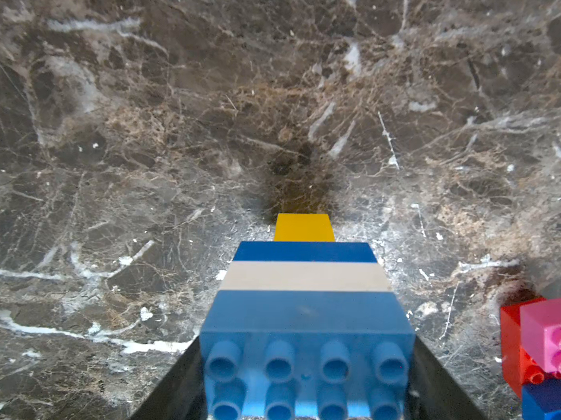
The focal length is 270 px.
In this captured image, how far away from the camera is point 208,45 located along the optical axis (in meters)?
0.143

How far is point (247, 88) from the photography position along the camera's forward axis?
148 mm

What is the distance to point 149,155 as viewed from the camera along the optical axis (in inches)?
6.44

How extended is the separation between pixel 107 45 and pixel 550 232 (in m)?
0.288

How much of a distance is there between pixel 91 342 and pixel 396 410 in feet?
0.712

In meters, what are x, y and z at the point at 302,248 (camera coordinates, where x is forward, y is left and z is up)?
(0.119, -0.010, -0.016)

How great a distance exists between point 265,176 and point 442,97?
0.111 metres

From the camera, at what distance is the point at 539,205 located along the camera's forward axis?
0.516ft

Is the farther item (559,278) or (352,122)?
(559,278)

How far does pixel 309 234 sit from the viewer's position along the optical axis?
0.141 metres

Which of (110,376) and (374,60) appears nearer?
(374,60)

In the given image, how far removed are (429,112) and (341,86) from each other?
2.11 inches

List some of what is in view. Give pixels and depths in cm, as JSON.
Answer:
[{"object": "light-blue top brick", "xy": [305, 332], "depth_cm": 7.8}]

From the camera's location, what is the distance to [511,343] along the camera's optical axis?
0.177 meters

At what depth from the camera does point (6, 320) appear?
206 mm

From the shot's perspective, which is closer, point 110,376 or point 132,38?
point 132,38

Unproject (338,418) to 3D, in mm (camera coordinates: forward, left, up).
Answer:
(81, -18, -59)

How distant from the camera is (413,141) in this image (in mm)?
151
